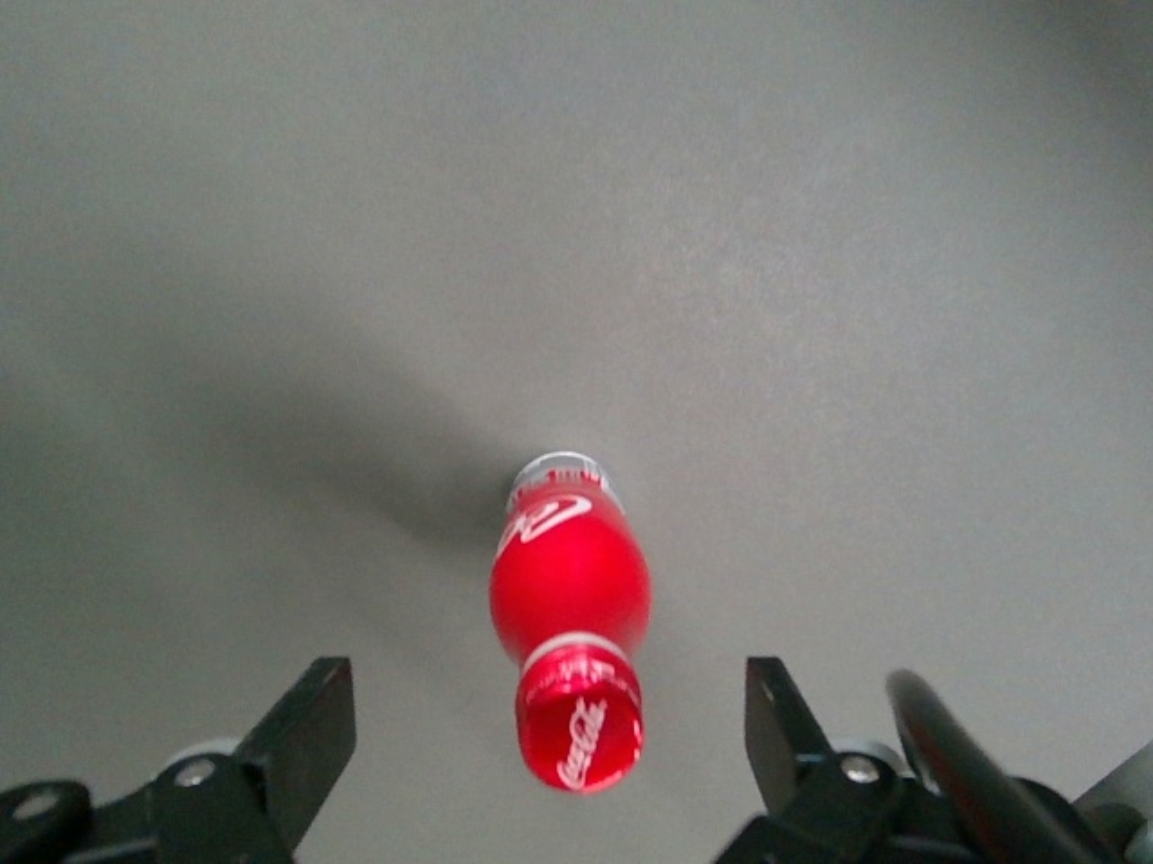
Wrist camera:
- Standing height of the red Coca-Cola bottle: 0.193 metres
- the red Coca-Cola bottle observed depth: 0.157 metres
